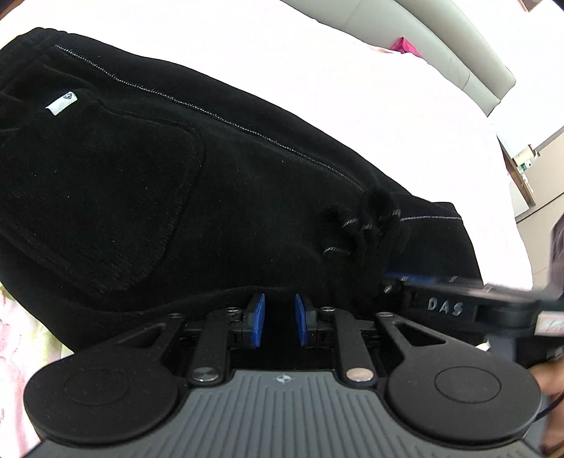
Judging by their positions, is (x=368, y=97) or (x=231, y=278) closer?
(x=231, y=278)

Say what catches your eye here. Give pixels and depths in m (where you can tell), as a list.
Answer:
- white label (61, 102)
- grey padded headboard (458, 52): 0.761 m
- striped drawstring (356, 232)
- pale pink bed sheet (317, 70): 0.360 m

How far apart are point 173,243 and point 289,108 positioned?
0.228 metres

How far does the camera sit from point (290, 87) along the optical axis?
0.314 metres

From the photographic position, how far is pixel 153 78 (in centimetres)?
17.1

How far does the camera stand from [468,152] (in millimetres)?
612

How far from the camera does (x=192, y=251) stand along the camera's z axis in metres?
0.151

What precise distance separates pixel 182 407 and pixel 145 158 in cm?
15.3

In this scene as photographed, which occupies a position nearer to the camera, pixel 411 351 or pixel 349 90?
pixel 411 351

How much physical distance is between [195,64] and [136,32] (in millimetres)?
127

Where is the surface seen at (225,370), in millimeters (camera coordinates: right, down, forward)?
(-15, 36, 63)

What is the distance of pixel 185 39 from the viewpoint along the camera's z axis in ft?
0.901

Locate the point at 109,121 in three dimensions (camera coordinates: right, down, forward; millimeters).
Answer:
(-123, -81, 145)

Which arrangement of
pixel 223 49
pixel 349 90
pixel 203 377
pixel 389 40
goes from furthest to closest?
1. pixel 389 40
2. pixel 349 90
3. pixel 223 49
4. pixel 203 377

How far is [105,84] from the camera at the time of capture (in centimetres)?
14.9

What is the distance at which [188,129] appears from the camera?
16.8 cm

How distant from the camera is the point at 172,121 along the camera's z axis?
0.164 metres

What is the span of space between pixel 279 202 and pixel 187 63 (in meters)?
0.224
